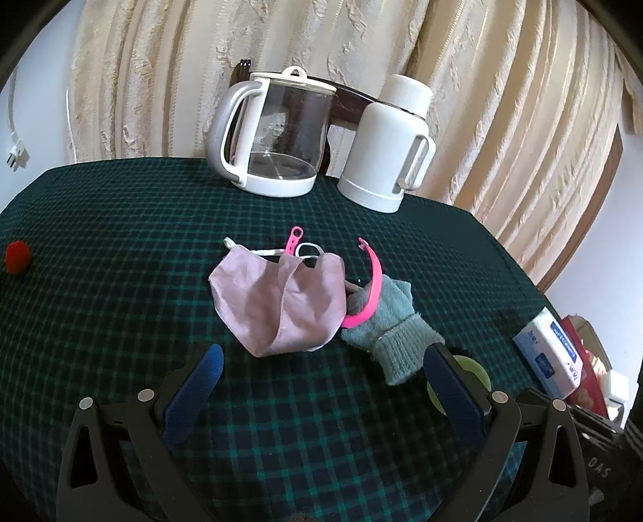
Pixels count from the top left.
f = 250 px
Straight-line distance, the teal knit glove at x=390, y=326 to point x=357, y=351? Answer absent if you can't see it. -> Around 38 millimeters, point to point.
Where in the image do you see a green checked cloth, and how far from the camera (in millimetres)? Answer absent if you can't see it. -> x=120, y=248, 200 millimeters
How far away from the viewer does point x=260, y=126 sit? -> The depth is 288 millimeters.
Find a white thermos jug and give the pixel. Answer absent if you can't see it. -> x=385, y=148
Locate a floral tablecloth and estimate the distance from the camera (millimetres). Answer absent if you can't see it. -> absent
